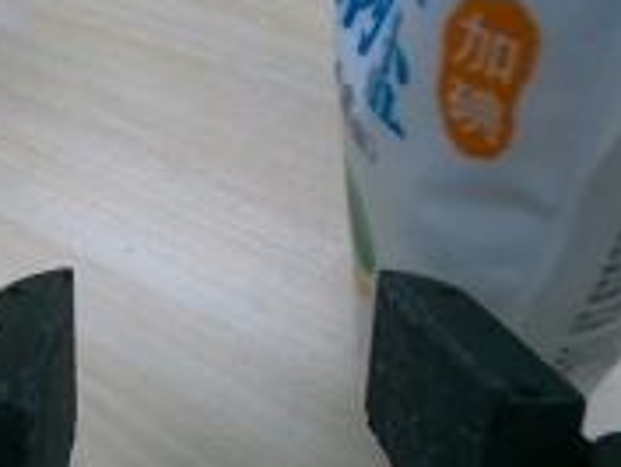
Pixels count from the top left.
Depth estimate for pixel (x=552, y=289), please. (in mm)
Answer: 96 mm.
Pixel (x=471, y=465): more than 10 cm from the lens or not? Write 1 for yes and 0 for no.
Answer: 0
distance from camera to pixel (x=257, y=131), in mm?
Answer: 229 mm.
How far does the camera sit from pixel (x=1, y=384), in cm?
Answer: 7.0 cm.
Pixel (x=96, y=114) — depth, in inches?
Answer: 9.2 in.
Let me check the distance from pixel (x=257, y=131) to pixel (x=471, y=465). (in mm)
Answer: 164 mm.
